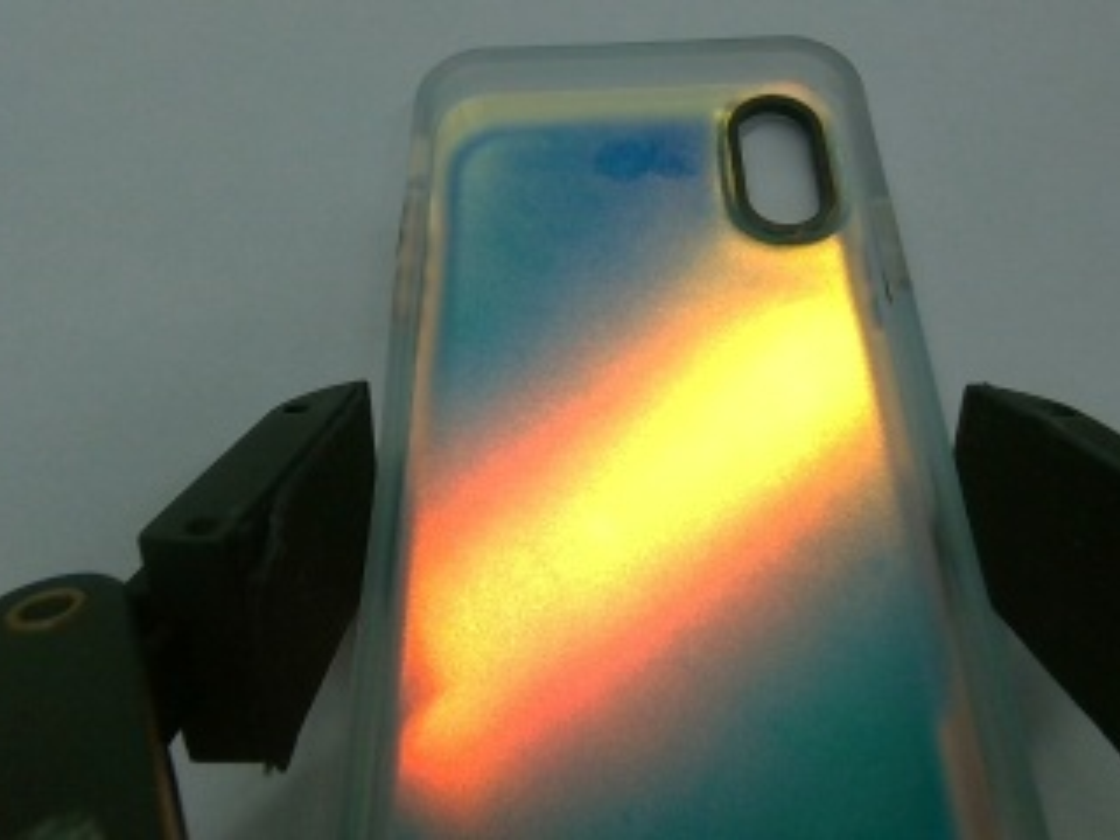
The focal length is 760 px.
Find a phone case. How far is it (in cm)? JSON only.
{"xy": [673, 656], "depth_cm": 8.0}
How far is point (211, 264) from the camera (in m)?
0.12
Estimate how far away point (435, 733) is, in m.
0.08
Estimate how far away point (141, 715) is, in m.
0.05
